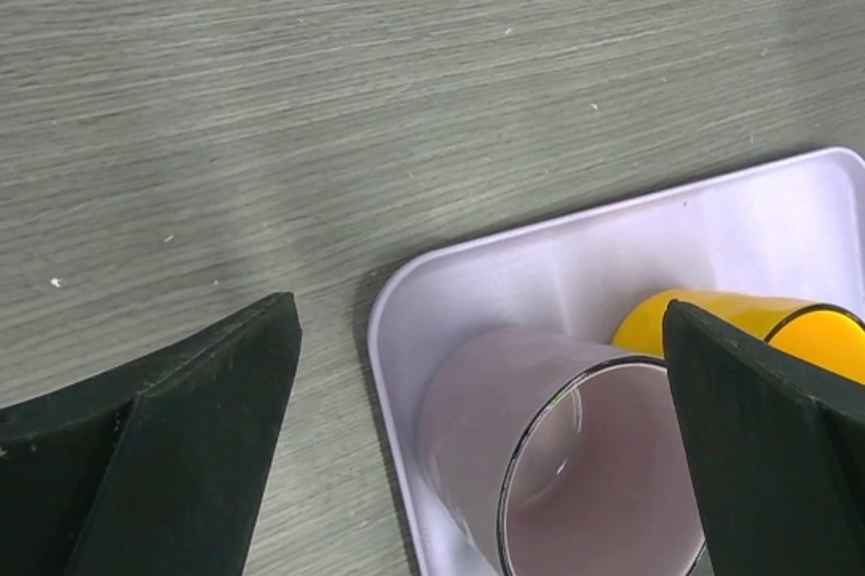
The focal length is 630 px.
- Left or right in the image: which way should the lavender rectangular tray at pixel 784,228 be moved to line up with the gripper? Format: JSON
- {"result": "left"}
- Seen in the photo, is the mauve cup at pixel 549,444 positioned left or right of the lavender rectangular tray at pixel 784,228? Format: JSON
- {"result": "left"}
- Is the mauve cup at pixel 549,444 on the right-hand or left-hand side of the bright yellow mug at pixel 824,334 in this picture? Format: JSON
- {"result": "left"}
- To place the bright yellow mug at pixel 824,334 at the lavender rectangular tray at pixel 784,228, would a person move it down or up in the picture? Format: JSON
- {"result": "up"}
